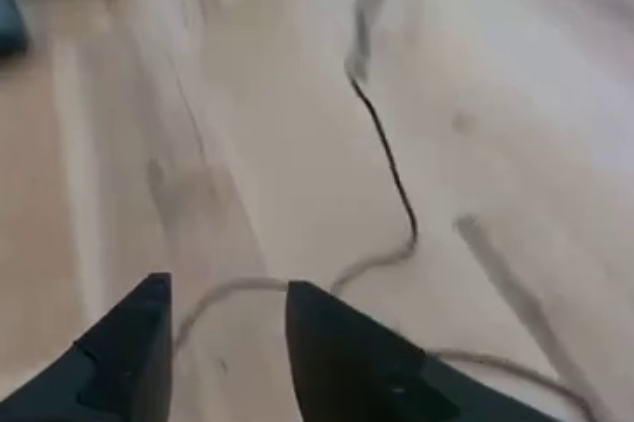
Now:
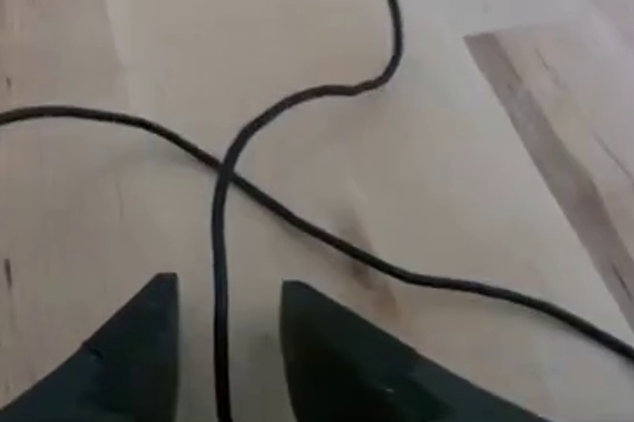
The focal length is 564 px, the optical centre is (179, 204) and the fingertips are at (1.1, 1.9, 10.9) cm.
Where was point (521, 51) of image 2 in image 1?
[487, 225]
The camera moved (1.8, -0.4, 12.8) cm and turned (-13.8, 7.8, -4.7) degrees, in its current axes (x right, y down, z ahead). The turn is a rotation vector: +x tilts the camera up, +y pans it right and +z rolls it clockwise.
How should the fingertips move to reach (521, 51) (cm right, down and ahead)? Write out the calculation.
Same point in image 1: (487, 225)
Lens distortion: small
Corrected for the turn = (487, 225) rotated by (13.8, -7.8, 4.7) degrees = (400, 112)
Shift in x = 400 - 521 = -121 px
Pixels from centre = 400 - 179 = 221 px
Depth = (focal length × move right - pixels from centre × move ahead) / shift = (564 × 1.8 - 221 × 12.8) / (-121) = (1015.2 - 2828.8) / (-121) = -1813.6 / (-121) = 15.0 cm
Right of the camera = (x - centre x) × depth / focal length = (521 - 179) × 15.0 / 564 = 9.1 cm
Down from the camera = (y - centre y) × depth / focal length = (51 - 204) × 15.0 / 564 = -4.1 cm
Offset = (right, down, depth) - fingertips = (9.1, -4.1, 15.0) - (1.1, 1.9, 10.9) = (8.0, -6.0, 4.1) cm
Between the fingers? no
